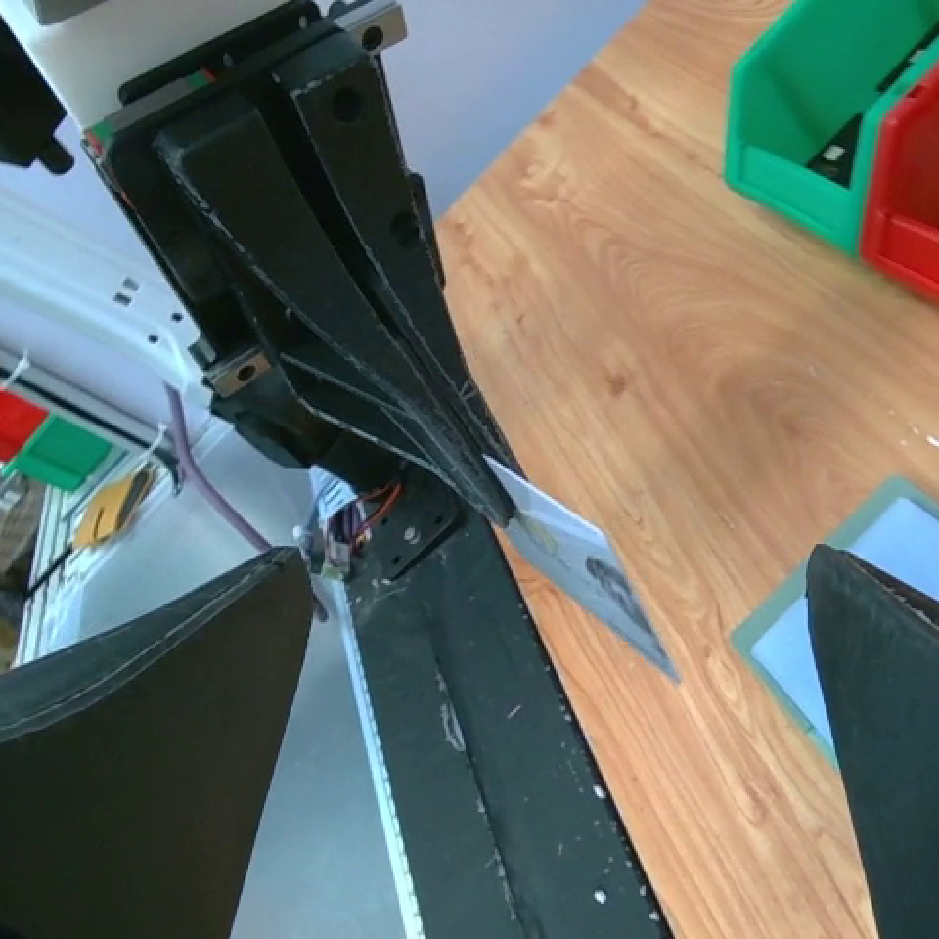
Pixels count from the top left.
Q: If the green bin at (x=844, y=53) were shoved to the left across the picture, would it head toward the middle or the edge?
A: The middle.
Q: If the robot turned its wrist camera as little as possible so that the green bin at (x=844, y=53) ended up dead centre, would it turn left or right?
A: Right.
